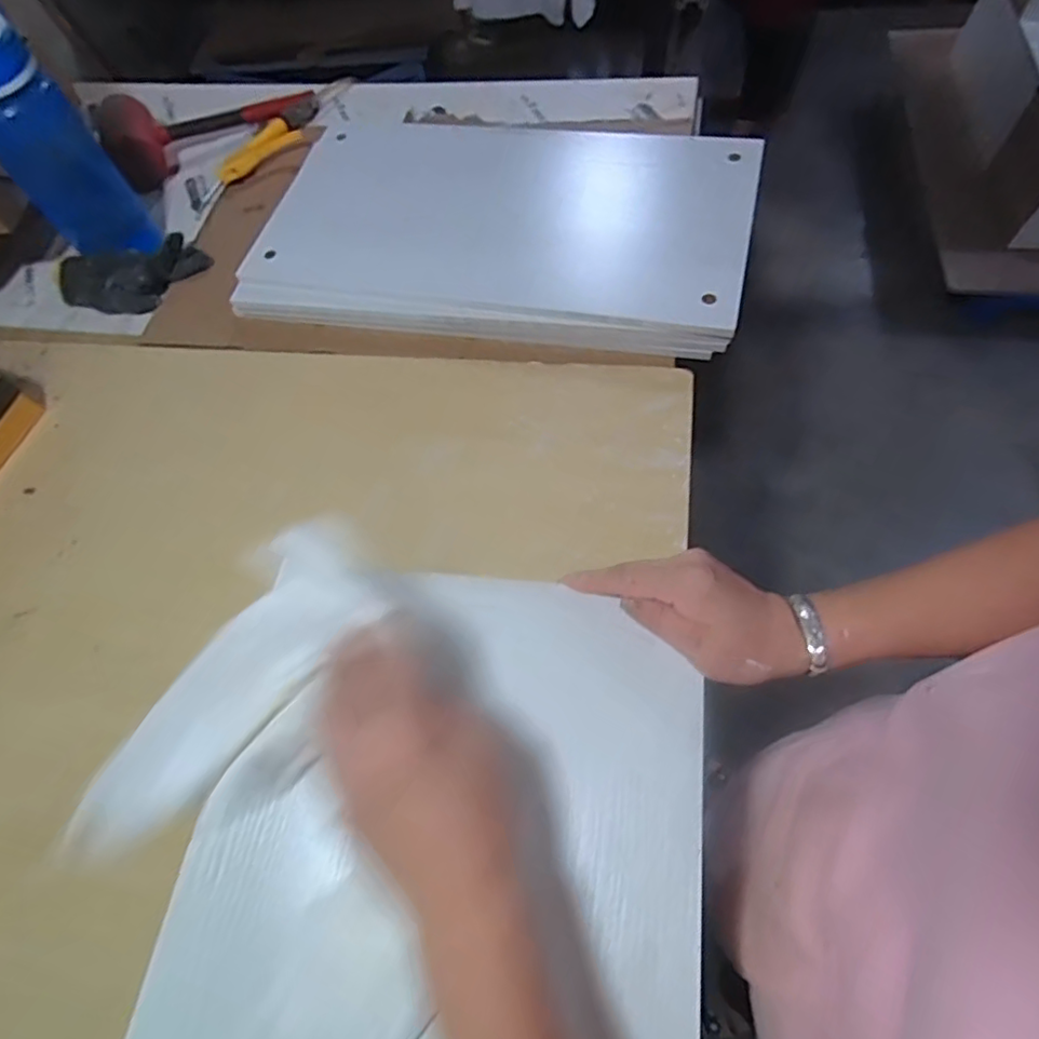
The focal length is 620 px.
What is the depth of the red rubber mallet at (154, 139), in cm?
88.7
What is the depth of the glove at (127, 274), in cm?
77.2
